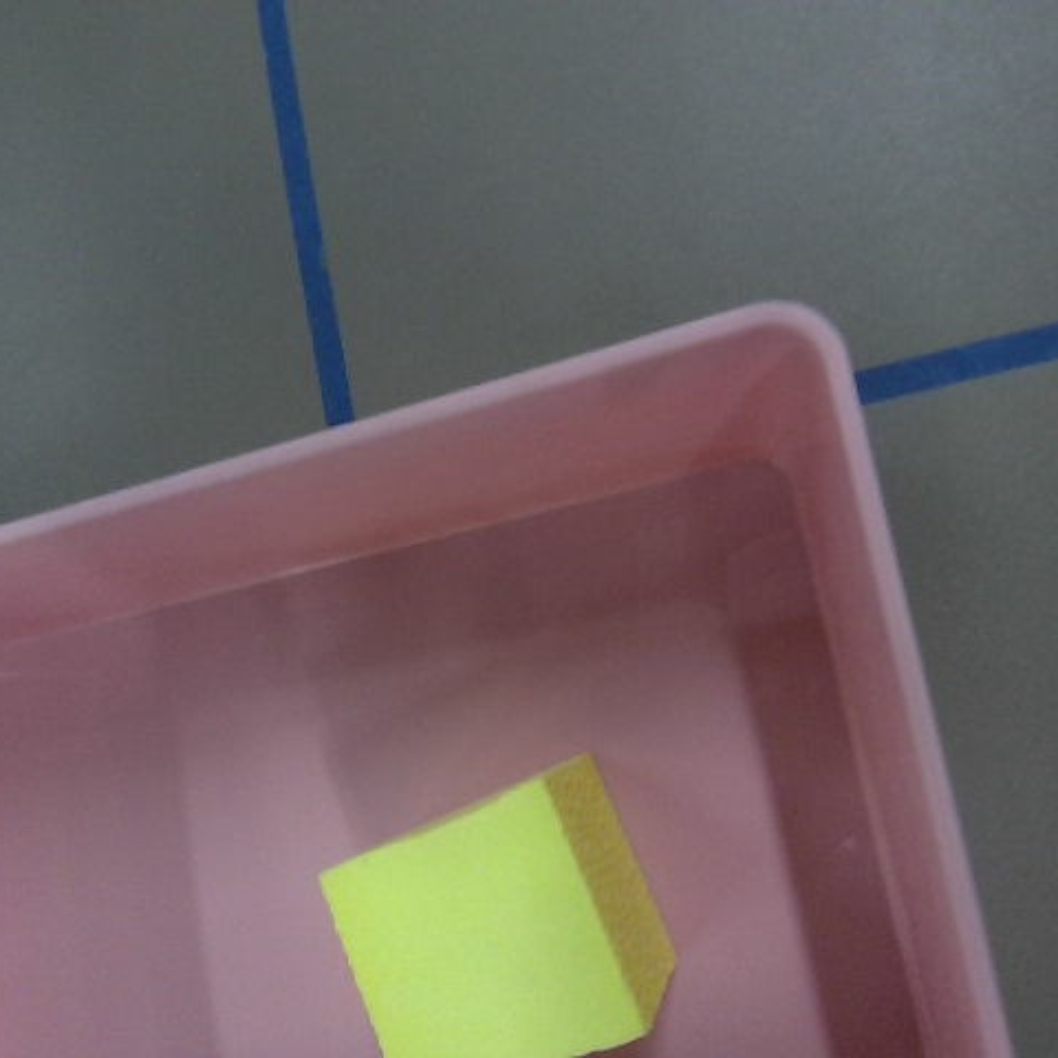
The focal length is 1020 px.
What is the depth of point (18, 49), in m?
0.40
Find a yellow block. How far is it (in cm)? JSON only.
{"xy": [501, 931], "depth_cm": 25.2}
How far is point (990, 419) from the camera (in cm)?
29.5
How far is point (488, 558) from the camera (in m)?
0.32
